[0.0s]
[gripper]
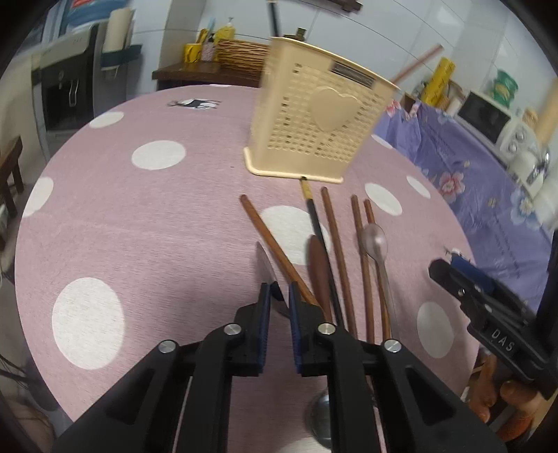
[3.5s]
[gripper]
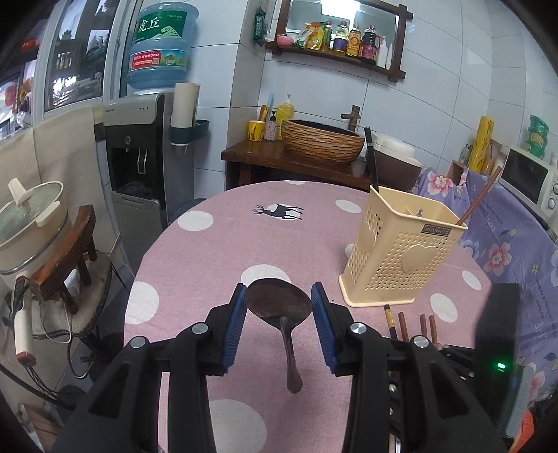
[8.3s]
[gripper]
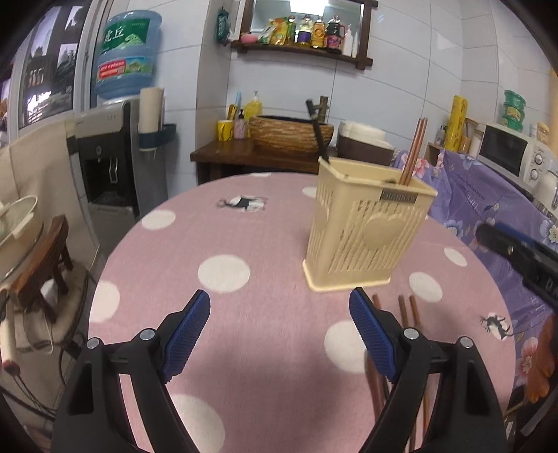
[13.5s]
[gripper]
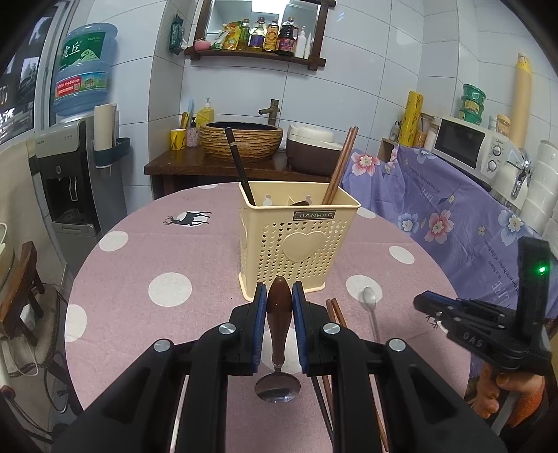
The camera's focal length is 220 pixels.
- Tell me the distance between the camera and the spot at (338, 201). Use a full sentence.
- The distance from the camera to the spot at (338, 201) is 29.4 centimeters.
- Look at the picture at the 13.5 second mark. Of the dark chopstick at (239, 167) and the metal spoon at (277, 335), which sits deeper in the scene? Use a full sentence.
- Of the dark chopstick at (239, 167) and the metal spoon at (277, 335), the one farther from the camera is the dark chopstick.
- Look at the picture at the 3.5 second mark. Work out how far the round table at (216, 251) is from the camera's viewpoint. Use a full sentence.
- The camera is separated from the round table at (216, 251) by 33.6 centimeters.
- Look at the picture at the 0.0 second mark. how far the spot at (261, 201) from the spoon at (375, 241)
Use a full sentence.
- Taking depth into account, the spot at (261, 201) and the spoon at (375, 241) are 12.3 centimeters apart.
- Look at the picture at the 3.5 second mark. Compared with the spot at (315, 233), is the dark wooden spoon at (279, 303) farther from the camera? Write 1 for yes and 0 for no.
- 0
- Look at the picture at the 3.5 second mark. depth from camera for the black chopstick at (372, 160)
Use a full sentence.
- The scene depth at the black chopstick at (372, 160) is 22.7 centimeters.
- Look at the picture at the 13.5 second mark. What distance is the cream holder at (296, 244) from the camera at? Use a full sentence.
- The image puts the cream holder at (296, 244) at a depth of 25.6 centimeters.
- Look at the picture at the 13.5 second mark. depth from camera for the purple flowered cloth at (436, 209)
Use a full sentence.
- The camera is separated from the purple flowered cloth at (436, 209) by 77.0 centimeters.
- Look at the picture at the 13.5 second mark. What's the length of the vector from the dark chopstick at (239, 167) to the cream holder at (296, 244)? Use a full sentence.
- As the crow flies, the dark chopstick at (239, 167) to the cream holder at (296, 244) is 11.6 centimeters.
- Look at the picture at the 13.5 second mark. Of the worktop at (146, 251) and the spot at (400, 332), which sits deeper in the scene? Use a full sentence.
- Between the spot at (400, 332) and the worktop at (146, 251), the one that lies farther from the camera is the worktop at (146, 251).
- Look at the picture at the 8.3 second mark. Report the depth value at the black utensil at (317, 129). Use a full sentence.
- The z-distance from the camera to the black utensil at (317, 129) is 21.7 centimeters.
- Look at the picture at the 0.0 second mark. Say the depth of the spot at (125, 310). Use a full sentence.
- The z-distance from the camera to the spot at (125, 310) is 11.1 centimeters.
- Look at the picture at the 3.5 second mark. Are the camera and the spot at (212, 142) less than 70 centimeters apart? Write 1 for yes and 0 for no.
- 0
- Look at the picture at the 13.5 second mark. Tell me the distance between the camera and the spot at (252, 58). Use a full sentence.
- Looking through the camera, the spot at (252, 58) is about 88.5 centimeters away.
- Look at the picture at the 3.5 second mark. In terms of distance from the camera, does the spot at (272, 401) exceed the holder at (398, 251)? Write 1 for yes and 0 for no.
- 0
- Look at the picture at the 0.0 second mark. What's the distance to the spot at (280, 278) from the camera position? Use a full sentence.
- The estimated depth of the spot at (280, 278) from the camera is 16.6 centimeters.
